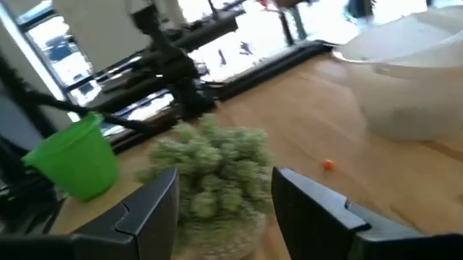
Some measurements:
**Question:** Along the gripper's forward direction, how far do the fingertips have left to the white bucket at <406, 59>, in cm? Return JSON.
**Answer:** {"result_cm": 18.7}

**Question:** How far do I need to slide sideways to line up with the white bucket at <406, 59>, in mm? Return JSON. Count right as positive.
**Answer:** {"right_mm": 192}

